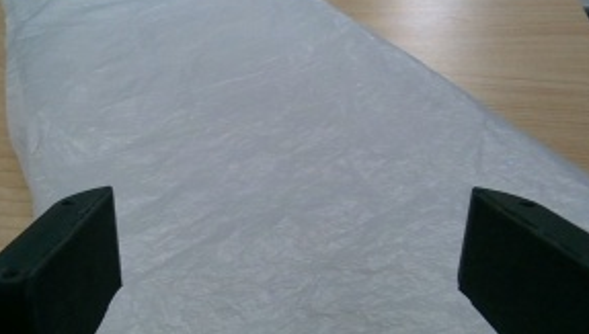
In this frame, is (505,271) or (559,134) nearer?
(505,271)

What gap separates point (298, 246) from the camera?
0.593ft

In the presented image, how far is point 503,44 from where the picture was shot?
28.4 centimetres

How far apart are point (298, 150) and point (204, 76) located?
0.306 feet

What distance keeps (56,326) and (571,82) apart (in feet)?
0.889

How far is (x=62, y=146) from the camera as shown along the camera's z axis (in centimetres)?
23.4

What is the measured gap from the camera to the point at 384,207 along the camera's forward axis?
0.634ft

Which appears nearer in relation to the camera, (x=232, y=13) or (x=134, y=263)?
(x=134, y=263)

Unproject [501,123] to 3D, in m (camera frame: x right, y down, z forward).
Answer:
(0.098, -0.020, 0.224)

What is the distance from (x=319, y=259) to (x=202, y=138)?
3.80 inches

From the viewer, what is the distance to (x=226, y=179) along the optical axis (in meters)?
0.210

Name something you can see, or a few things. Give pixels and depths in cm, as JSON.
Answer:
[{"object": "white bag", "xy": [278, 177], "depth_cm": 21.0}]

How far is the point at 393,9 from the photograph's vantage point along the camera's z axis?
1.065 feet

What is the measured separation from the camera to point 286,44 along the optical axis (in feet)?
0.976

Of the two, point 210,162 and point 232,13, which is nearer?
point 210,162

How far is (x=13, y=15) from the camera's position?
365 millimetres

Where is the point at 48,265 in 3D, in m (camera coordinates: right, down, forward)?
(-0.039, 0.016, 0.066)

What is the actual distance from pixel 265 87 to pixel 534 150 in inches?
5.51
